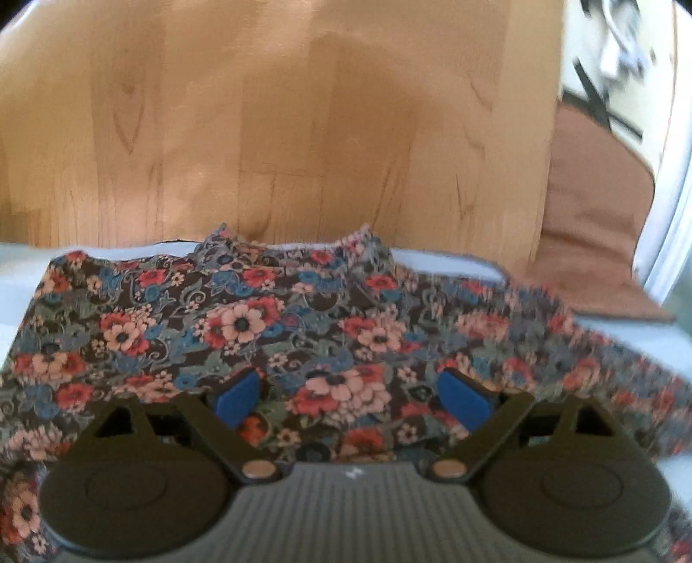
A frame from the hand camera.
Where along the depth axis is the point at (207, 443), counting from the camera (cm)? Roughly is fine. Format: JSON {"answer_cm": 7}
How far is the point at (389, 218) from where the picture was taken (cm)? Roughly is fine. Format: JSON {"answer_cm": 34}
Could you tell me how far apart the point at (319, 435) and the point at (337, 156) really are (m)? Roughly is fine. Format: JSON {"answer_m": 0.25}
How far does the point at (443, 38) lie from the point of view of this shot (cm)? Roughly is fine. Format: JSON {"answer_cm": 23}
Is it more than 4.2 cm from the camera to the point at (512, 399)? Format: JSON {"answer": true}
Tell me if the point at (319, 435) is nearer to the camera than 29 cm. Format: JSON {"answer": true}
